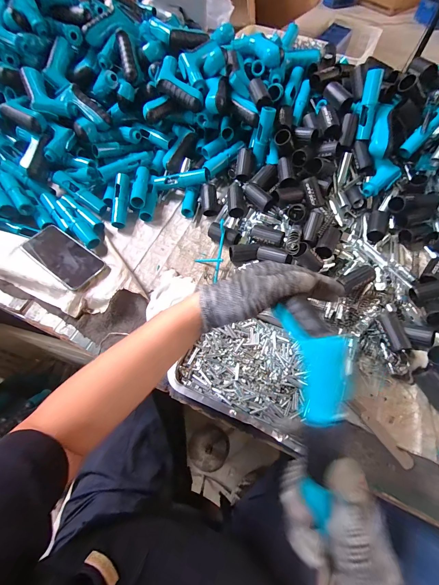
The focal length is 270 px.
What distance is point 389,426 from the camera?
1.376ft

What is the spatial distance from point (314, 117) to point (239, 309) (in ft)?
1.834

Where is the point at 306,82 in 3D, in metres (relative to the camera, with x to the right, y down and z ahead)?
(0.194, -0.468, 0.609)

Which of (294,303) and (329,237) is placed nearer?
(294,303)

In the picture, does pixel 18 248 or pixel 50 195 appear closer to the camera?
pixel 18 248

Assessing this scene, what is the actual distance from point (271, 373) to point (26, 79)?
79.4cm

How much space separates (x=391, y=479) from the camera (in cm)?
38.9

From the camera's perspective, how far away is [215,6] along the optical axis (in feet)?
3.922

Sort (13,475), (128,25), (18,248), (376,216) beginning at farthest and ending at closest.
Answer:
(128,25) > (376,216) > (18,248) > (13,475)

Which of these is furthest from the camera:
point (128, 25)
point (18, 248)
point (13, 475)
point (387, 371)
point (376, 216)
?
point (128, 25)

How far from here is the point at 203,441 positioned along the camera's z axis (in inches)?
34.74

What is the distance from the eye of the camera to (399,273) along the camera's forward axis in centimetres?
53.9

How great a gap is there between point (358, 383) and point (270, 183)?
43.3 centimetres

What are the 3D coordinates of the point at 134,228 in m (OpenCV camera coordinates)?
(-0.188, -0.140, 0.600)

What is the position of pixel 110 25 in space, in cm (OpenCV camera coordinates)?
(-25.2, -61.8, 63.0)

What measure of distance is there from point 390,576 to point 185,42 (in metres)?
0.946

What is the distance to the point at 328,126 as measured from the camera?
0.577m

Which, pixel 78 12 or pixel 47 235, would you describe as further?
pixel 78 12

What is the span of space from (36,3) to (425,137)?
0.900 m

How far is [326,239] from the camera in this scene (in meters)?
0.521

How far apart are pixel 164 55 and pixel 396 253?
68.7cm

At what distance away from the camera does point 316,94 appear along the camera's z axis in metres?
0.638

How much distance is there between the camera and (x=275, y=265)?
294mm
